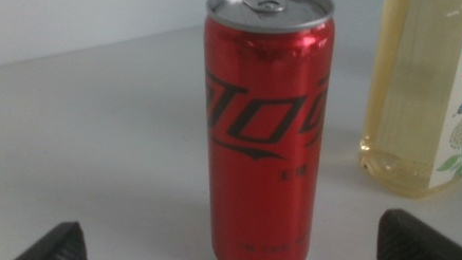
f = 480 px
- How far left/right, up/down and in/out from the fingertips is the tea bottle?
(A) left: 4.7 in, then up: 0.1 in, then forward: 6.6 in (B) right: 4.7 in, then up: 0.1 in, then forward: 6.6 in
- B
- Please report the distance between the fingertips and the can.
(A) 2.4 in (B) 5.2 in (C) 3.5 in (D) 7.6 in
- C
